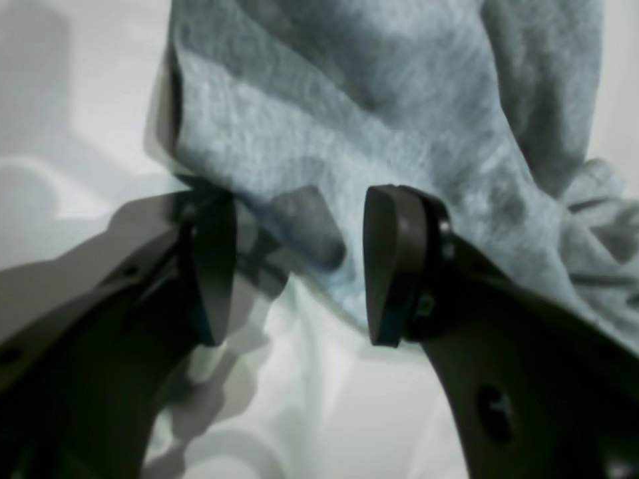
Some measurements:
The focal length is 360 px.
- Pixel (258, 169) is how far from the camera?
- approximately 11.8cm
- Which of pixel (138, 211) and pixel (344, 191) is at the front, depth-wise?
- pixel (138, 211)
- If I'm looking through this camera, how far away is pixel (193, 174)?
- approximately 11.4cm
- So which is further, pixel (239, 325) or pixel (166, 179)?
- pixel (239, 325)
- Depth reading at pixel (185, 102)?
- approximately 10.5cm
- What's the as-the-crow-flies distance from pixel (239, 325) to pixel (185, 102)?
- approximately 7.7cm
